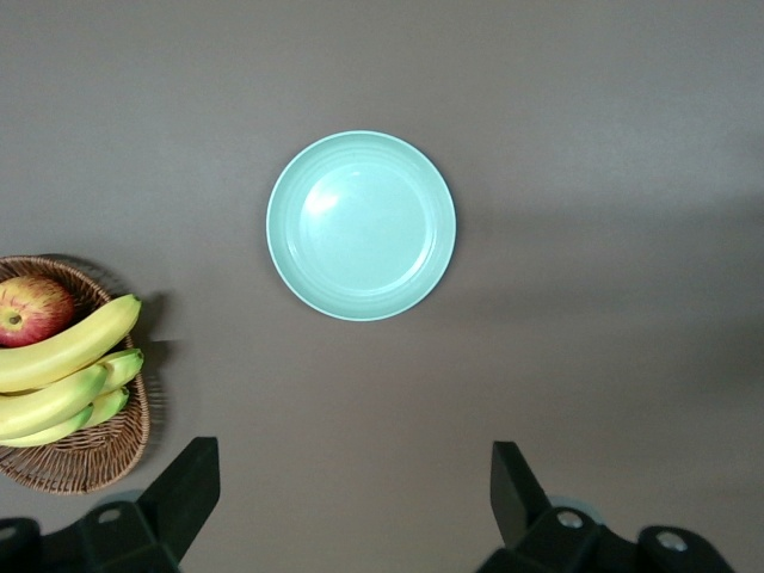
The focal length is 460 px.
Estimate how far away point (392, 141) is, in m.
0.470
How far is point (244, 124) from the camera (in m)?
0.487
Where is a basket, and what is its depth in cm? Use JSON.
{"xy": [97, 456], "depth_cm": 54.5}
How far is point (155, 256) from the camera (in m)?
0.512
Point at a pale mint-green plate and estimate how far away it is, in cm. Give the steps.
Position in the image: (362, 232)
Edges: (266, 226), (455, 226)
Apparent size = 455 - 266 = 189 px
Real size ≈ 19.9 cm
Depth = focal length · real size / apparent size = 460 · 19.9 / 189 = 48.4 cm
